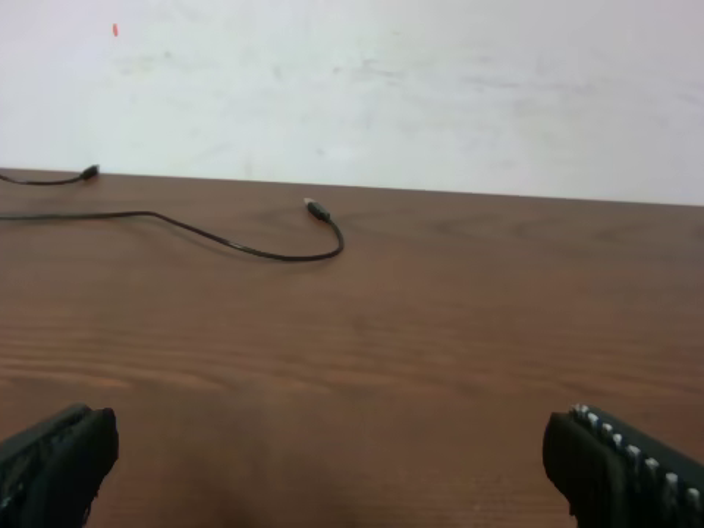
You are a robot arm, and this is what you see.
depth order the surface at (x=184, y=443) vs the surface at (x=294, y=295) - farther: the surface at (x=294, y=295)
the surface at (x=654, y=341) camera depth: 40.5 cm
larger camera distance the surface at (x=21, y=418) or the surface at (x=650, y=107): the surface at (x=650, y=107)
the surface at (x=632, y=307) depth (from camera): 44.4 cm
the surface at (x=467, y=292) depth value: 43.7 cm
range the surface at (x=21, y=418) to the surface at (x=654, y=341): 47.1 cm
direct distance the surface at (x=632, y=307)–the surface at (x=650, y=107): 29.4 cm
